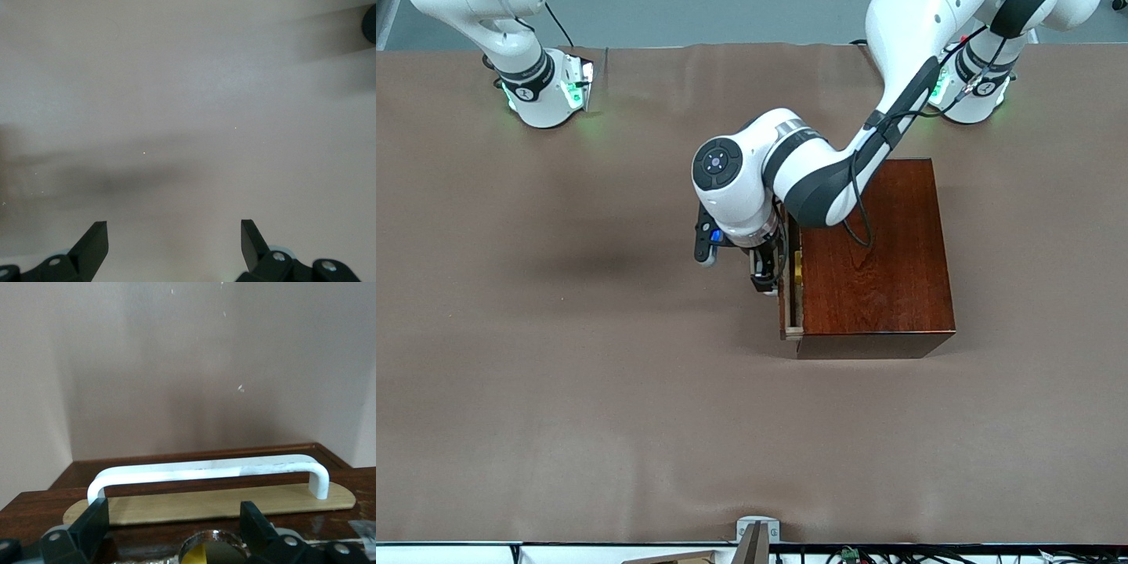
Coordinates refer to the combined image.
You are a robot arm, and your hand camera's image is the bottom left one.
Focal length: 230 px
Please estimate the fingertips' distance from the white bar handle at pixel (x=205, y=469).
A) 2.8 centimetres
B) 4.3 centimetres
B)
